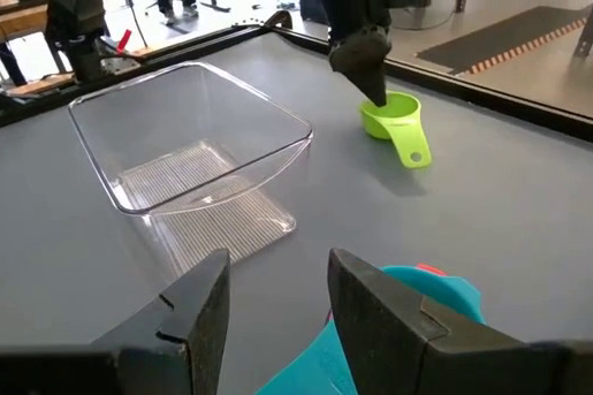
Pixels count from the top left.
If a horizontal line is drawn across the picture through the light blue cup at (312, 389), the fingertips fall above it.
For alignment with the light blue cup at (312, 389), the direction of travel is right.
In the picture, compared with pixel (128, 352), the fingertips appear higher.
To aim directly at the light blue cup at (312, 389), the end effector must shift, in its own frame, down.
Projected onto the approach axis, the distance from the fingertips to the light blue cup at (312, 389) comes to 4.4cm.
